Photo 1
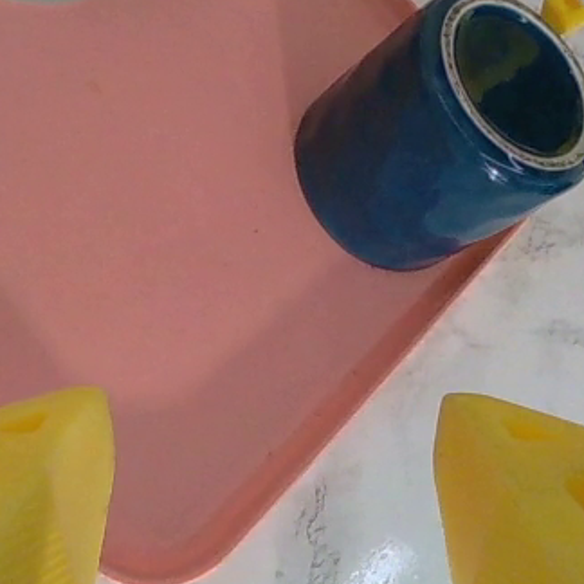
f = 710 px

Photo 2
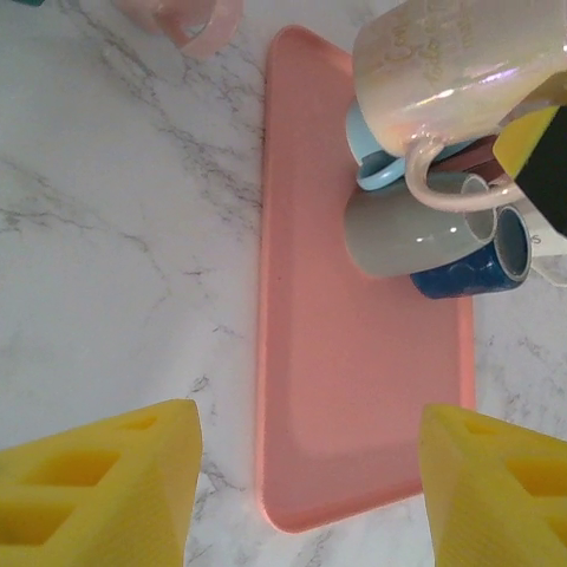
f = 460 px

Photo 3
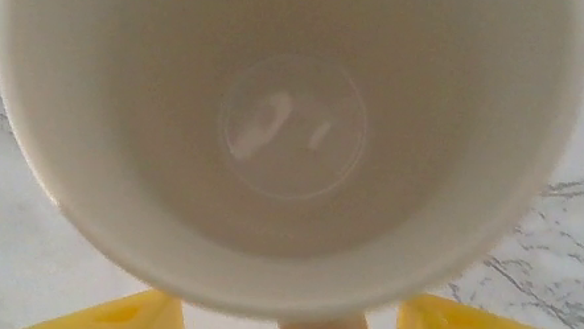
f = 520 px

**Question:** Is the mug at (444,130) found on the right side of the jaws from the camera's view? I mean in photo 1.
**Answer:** Yes.

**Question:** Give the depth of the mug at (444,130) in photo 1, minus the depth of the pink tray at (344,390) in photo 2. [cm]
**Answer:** -14.4

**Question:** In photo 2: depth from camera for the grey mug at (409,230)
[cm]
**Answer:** 35.3

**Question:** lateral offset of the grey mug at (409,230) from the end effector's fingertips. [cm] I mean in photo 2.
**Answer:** right by 7.3

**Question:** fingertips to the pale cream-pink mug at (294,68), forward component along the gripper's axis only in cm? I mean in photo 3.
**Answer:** 6.0

